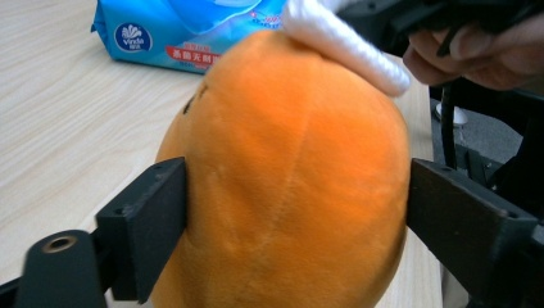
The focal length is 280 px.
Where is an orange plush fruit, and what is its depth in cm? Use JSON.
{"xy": [289, 186], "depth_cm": 7.2}
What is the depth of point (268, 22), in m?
0.273
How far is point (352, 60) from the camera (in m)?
0.097
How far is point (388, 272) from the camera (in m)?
0.083
